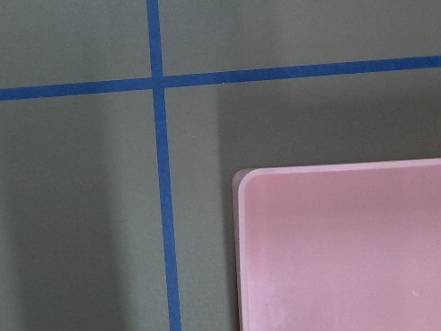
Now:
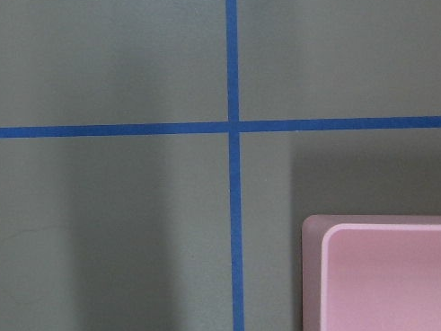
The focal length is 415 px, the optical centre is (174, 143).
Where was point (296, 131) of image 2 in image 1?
[223, 84]
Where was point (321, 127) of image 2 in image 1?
[248, 78]
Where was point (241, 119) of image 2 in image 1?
[164, 74]
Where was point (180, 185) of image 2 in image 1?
[105, 147]
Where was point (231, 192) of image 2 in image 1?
[158, 151]
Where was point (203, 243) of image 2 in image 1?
[132, 206]
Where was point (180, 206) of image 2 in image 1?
[106, 169]
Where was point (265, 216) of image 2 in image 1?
[194, 174]
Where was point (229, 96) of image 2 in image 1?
[151, 50]
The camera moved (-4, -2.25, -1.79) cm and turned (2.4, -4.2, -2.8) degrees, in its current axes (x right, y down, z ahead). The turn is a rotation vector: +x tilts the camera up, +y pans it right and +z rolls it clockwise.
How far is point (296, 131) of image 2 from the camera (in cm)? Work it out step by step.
Match in image 1: (223, 84)
Lens distortion: small
With the camera's turn undone = (223, 84) rotated by (-2.4, 4.2, 2.8) degrees = (256, 104)
Parallax in x = 256 - 296 = -40 px
Pixels from centre = 256 - 174 = 82 px
Depth = (focal length * move right - pixels from centre * move ahead) / parallax = (415 * (-4) - 82 * (-1.79)) / (-40) = (-1660 - (-146.78)) / (-40) = -1513.22 / (-40) = 37.8 cm
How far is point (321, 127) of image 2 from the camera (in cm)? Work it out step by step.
Match in image 1: (248, 78)
Lens distortion: small
With the camera's turn undone = (248, 78) rotated by (-2.4, 4.2, 2.8) degrees = (282, 99)
Parallax in x = 282 - 321 = -39 px
Pixels from centre = 282 - 174 = 108 px
Depth = (focal length * move right - pixels from centre * move ahead) / parallax = (415 * (-4) - 108 * (-1.79)) / (-39) = (-1660 - (-193.32)) / (-39) = -1466.68 / (-39) = 37.6 cm
